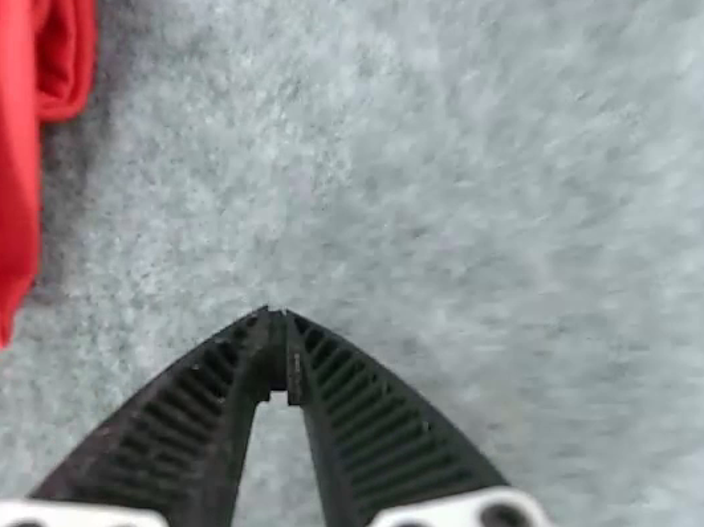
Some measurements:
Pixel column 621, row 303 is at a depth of 16.4 cm.
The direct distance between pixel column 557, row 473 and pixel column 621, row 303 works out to 4.9 cm.
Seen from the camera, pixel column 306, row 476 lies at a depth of 15.1 cm.
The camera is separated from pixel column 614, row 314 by 16.4 cm.
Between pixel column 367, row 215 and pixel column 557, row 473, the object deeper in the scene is pixel column 557, row 473.
